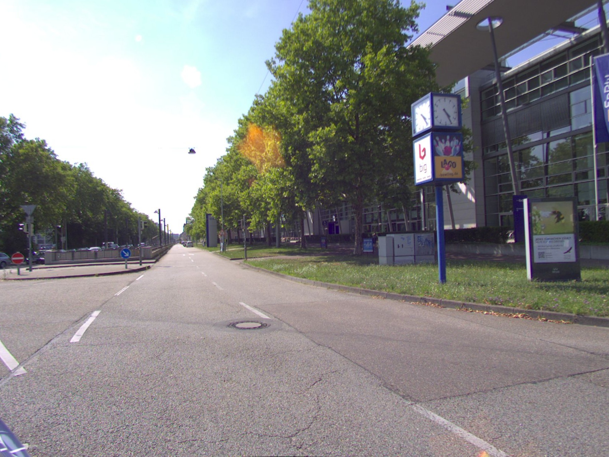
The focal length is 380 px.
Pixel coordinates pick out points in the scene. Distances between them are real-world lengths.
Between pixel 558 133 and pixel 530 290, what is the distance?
103 feet

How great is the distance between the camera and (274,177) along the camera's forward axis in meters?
23.6

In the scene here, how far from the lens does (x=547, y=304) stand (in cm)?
773

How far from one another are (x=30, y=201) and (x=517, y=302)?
174ft

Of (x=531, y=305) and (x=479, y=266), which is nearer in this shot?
(x=531, y=305)

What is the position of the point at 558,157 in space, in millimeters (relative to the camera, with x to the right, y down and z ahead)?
(25919, -7082, 39906)

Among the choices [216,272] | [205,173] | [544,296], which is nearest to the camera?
[544,296]

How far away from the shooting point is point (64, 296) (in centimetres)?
1132

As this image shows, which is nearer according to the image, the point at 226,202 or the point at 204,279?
the point at 204,279

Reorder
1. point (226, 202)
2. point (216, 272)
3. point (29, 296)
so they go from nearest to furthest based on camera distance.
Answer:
1. point (29, 296)
2. point (216, 272)
3. point (226, 202)

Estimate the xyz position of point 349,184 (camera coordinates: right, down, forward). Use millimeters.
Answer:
(2533, -2411, 21548)

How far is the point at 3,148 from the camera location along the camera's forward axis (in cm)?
4262

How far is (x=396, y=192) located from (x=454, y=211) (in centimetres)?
2539

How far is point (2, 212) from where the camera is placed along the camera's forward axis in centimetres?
4530

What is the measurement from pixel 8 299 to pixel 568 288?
1523 cm

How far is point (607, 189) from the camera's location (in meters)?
36.5

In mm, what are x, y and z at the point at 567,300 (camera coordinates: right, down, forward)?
(5204, 1379, 7767)

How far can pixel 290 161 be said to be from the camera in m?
20.6

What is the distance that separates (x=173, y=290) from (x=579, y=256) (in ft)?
40.3

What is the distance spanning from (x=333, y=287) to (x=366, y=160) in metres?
10.1

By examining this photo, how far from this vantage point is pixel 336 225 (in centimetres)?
7772

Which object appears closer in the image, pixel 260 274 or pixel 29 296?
pixel 29 296

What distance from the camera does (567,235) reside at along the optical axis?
36.9 feet
